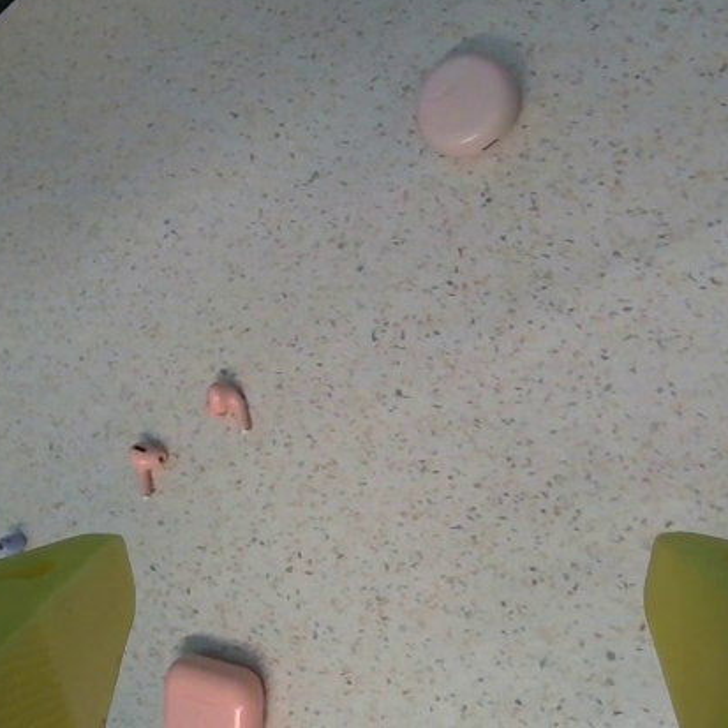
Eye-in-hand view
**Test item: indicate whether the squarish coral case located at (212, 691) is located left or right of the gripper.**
Left, no doubt.

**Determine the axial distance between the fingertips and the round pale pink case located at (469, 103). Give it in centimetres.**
I'd say 26.0 centimetres.

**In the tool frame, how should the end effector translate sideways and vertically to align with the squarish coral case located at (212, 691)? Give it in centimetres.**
It's 8.6 centimetres to the left and 25.3 centimetres down in the gripper's frame.

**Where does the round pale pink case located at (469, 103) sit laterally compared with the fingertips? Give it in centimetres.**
My estimate is 4.0 centimetres to the right.

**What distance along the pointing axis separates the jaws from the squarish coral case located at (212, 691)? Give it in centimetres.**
About 15.7 centimetres along the axis.

